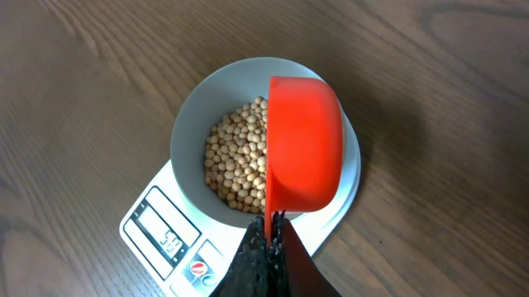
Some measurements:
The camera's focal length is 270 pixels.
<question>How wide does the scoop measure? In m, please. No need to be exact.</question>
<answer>Around 0.03 m</answer>
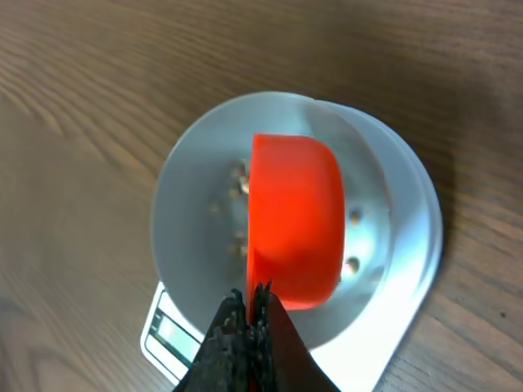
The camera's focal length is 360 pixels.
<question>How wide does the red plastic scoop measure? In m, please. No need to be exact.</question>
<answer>Around 0.03 m</answer>
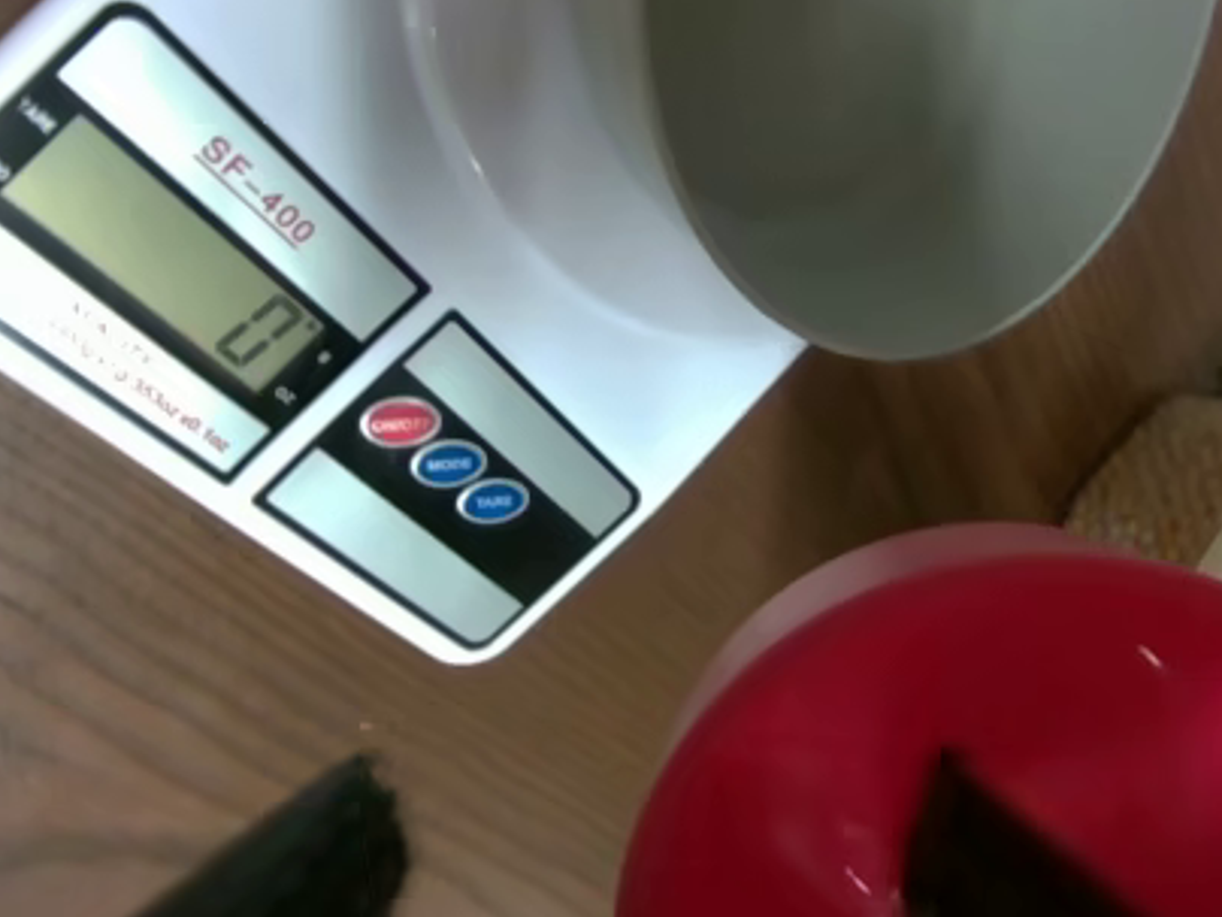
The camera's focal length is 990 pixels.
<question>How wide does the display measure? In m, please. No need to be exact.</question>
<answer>Around 0.02 m</answer>
